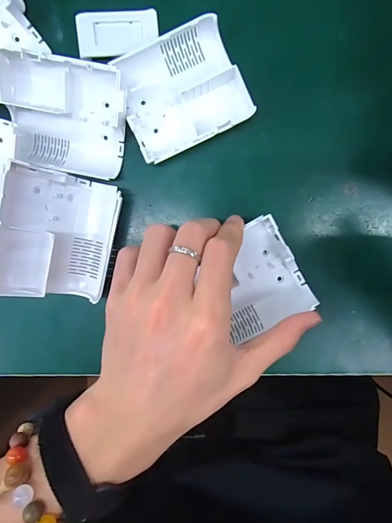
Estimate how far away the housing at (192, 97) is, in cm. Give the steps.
Edge pixels: (127, 122), (238, 68)
Real size ~ 8.2 cm
Size in pixels = sqrt((238 - 127)**2 + (122 - 68)**2) = 123 px
Focal length ~ 340 px
Distance from the camera = focal length * real size / size in pixels = 340 * 8.2 / 123 = 22.7 cm
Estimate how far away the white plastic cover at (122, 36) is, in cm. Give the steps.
Edge pixels: (76, 35), (158, 31)
Real size ~ 5.6 cm
Size in pixels = sqrt((158 - 76)**2 + (35 - 31)**2) = 82 px
Distance from the camera = focal length * real size / size in pixels = 340 * 5.6 / 82 = 23.2 cm
